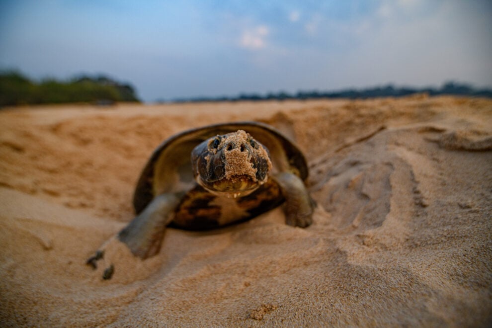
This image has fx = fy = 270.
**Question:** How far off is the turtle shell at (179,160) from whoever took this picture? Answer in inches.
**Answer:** 30.1 inches

